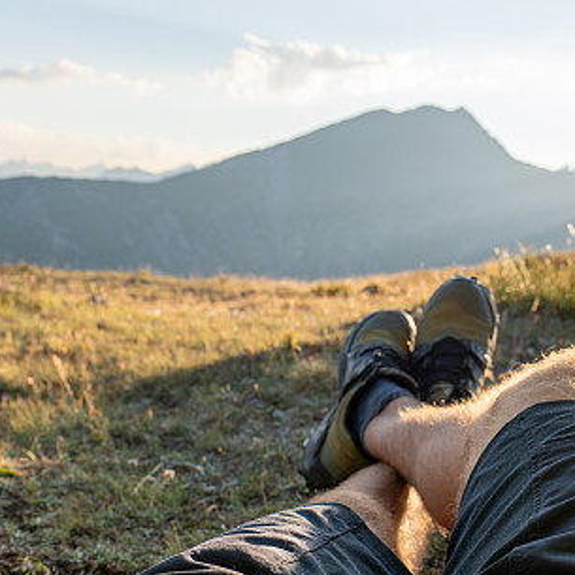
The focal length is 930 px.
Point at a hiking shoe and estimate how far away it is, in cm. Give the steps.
Position in the image: (361, 396)
Edge pixels: (315, 489), (400, 312)
Apparent span = sqrt((400 - 315)**2 + (489 - 312)**2) = 196 px
Real span ~ 27.0 cm
Depth = focal length * real span / apparent span = 930 * 27.0 / 196 = 128.1 cm
